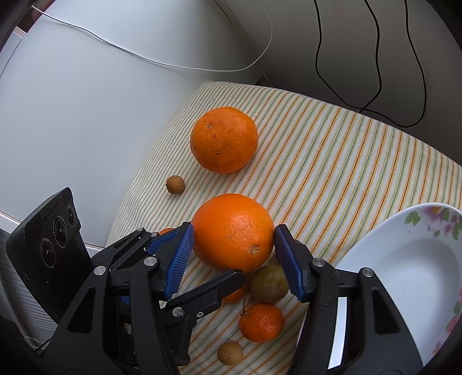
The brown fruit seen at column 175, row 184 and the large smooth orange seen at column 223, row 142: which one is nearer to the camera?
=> the large smooth orange
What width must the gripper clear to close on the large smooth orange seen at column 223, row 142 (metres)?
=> 0.070 metres
